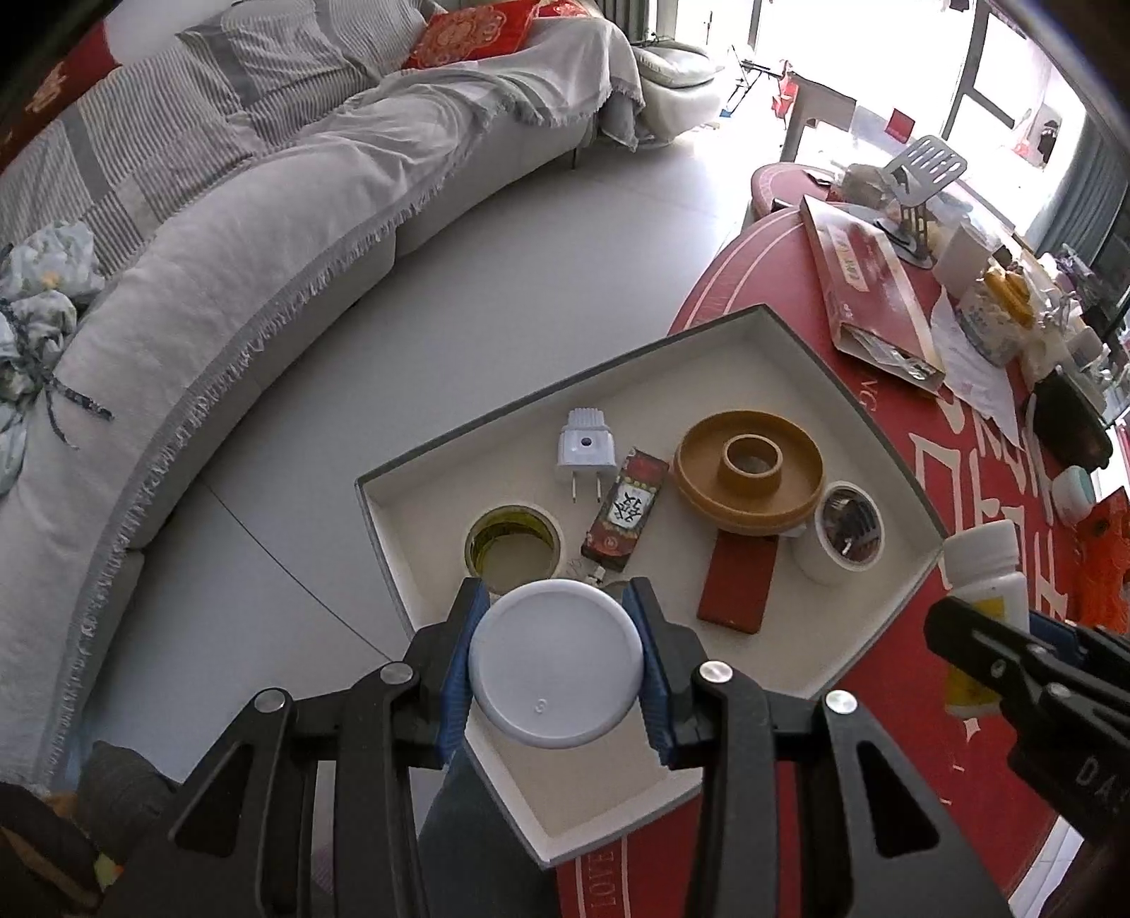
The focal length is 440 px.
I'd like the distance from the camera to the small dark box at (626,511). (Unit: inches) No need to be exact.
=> About 9 in.
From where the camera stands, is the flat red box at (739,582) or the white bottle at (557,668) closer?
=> The white bottle.
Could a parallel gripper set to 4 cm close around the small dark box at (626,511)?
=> Yes.
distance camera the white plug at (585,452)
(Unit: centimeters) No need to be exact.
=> About 23 cm.
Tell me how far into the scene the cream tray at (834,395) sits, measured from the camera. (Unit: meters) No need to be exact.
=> About 0.24 m.
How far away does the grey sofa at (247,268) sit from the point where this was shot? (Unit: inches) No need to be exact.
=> About 18 in.
